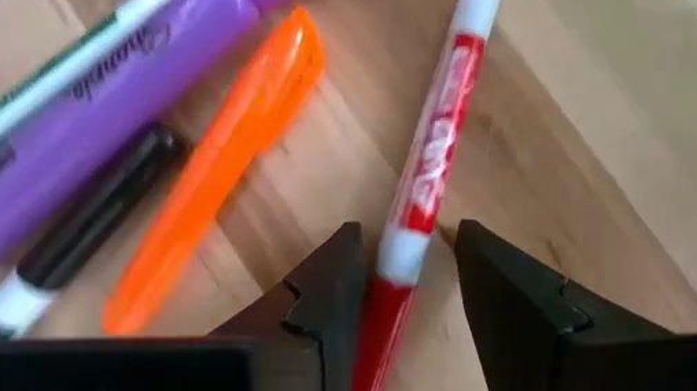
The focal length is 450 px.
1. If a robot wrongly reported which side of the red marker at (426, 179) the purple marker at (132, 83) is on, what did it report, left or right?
right
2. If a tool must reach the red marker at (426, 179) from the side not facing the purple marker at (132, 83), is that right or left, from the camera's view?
right
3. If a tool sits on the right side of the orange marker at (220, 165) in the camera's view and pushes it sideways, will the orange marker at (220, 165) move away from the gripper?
yes
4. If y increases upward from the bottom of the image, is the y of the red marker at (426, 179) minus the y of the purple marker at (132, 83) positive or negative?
negative
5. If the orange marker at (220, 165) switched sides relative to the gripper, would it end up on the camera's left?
no
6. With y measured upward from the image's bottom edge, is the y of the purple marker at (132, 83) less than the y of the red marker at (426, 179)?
no
